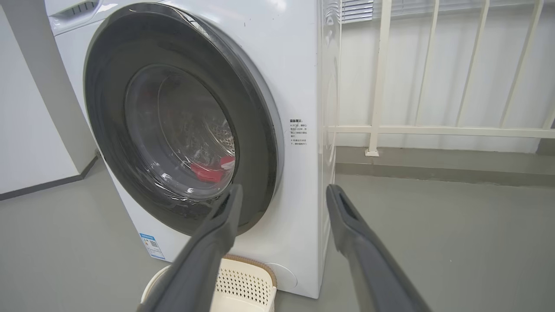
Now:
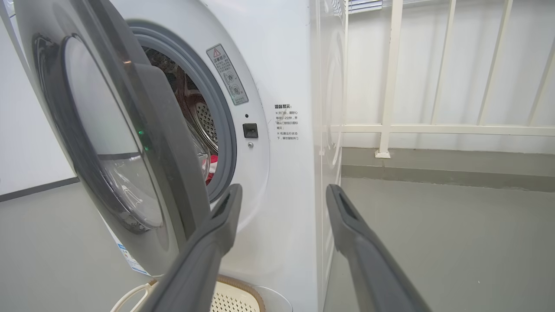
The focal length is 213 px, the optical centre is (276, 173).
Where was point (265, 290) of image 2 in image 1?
[274, 266]
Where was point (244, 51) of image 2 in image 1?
[268, 80]
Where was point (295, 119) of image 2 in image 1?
[304, 130]
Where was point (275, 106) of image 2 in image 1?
[290, 121]
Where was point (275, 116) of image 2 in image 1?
[289, 127]
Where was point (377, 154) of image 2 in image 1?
[367, 153]
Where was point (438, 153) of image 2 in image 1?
[421, 152]
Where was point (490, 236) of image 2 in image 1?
[463, 224]
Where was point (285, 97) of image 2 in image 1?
[298, 112]
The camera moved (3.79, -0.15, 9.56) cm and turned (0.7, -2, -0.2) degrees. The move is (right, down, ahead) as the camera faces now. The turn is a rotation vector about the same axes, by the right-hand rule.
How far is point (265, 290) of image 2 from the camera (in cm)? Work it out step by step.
Match in image 1: (274, 266)
Lens distortion: small
Without the rotation = (274, 266) rotated by (-0.7, 2, 0.2) degrees = (281, 269)
Parallax in y = 269 - 290 = -21 px
Pixels from centre = 269 - 173 = 96 px
Depth = (focal length · move down - pixels from centre · move ahead) / parallax = (213 · (-0.15) - 96 · 9.56) / (-21) = (-31.95 - 917.76) / (-21) = -949.71 / (-21) = 45.2 cm
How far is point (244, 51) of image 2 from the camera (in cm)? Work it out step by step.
Match in image 1: (268, 80)
Lens distortion: small
Without the rotation = (268, 80) rotated by (-0.7, 2, 0.2) degrees = (276, 83)
Parallax in x = 276 - 244 = 32 px
Pixels from centre = 276 - 276 = 0 px
Depth = (focal length · move right - pixels from centre · move ahead) / parallax = (213 · 3.79 - 0 · 9.56) / 32 = (807.27 - 0) / 32 = 807.27 / 32 = 25.2 cm
